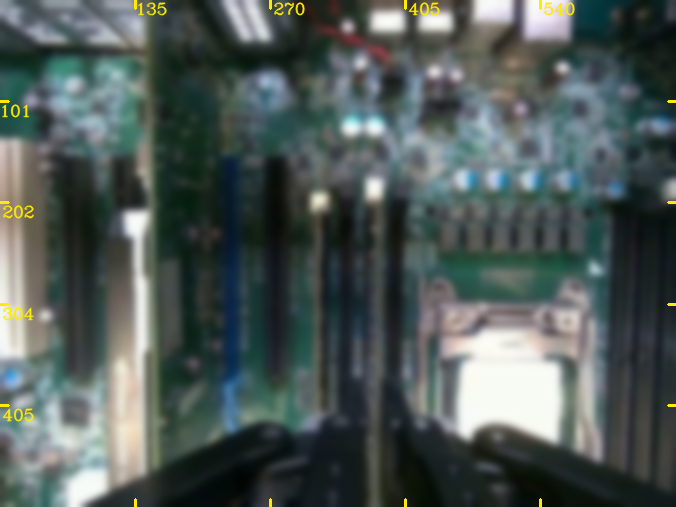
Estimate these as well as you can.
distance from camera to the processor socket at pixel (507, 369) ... 176 mm
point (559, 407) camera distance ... 177 mm
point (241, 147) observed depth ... 179 mm
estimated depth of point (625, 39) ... 175 mm
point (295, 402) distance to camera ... 183 mm
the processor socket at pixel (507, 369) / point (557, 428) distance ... 33 mm
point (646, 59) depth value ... 179 mm
